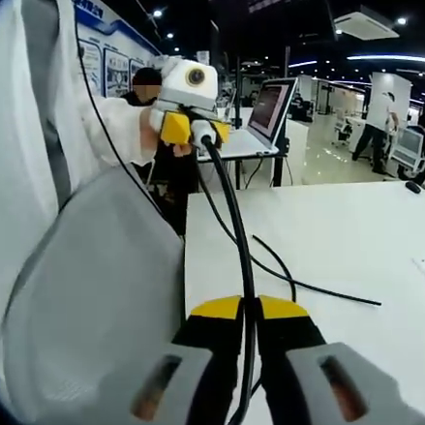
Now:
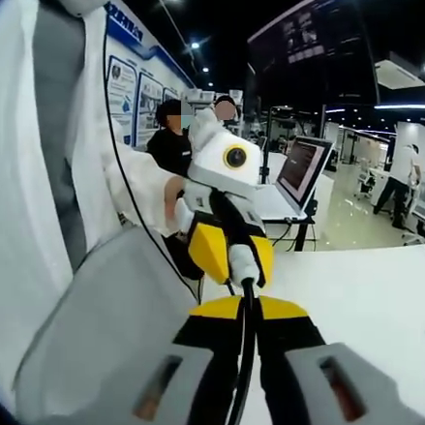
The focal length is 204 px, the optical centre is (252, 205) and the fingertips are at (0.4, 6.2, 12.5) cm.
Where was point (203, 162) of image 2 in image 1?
[170, 84]
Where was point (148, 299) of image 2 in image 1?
[132, 234]
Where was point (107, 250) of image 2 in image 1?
[89, 190]
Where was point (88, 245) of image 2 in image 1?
[72, 186]
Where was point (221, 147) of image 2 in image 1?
[183, 71]
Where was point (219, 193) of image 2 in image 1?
[185, 107]
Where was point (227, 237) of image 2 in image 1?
[189, 118]
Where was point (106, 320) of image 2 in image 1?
[92, 255]
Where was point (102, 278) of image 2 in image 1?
[86, 215]
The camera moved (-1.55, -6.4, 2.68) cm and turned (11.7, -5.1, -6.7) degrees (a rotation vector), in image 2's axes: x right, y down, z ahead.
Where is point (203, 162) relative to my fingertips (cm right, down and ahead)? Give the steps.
Same point in image 1: (170, 84)
Lens distortion: too large to triangulate
Depth: about 21.3 cm
Right of the camera: about -5.3 cm
Down from the camera: about -4.7 cm
Offset = (right, down, depth) - fingertips = (-5.3, -4.7, 21.3) - (0.4, 6.2, 12.5) = (-5.7, -10.9, 8.8) cm
Would closing now pinch that exact spot? no
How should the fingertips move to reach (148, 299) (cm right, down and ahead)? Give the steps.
Same point in image 1: (132, 234)
Lens distortion: too large to triangulate
Depth: about 27.7 cm
Right of the camera: about -17.0 cm
Down from the camera: about 15.3 cm
Offset = (right, down, depth) - fingertips = (-17.0, 15.3, 27.7) - (0.4, 6.2, 12.5) = (-17.4, 9.1, 15.2) cm
Would closing now pinch that exact spot? no
